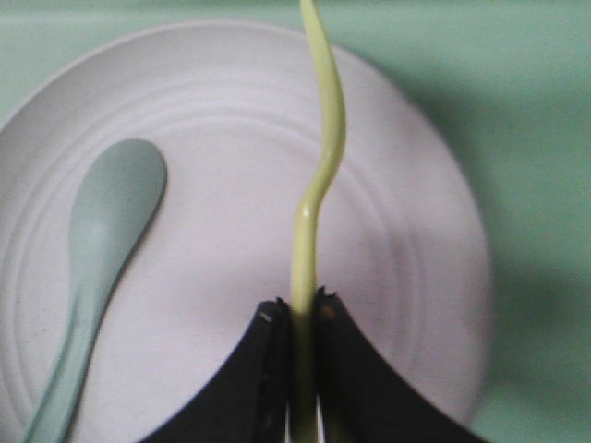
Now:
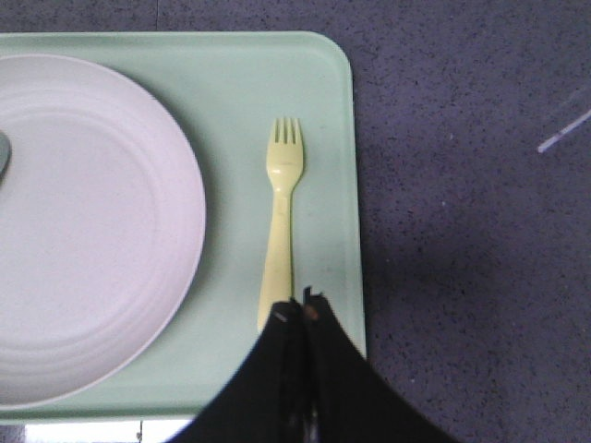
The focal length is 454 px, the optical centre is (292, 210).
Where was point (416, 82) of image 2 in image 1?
out of view
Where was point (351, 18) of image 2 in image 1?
out of view
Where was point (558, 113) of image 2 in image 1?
out of view
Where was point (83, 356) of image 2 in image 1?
out of view
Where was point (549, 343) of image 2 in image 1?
out of view
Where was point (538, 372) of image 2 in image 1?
out of view
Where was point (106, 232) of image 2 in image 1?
hidden
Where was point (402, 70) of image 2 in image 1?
out of view
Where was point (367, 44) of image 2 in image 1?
out of view
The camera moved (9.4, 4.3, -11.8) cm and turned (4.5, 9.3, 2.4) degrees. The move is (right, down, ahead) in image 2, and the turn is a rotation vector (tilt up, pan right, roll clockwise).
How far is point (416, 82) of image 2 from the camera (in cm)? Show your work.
Same point in image 1: out of view, so can't triangulate
Depth ≈ 34.5 cm
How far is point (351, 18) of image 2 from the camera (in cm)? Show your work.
Same point in image 1: out of view, so can't triangulate
Depth ≈ 35.3 cm
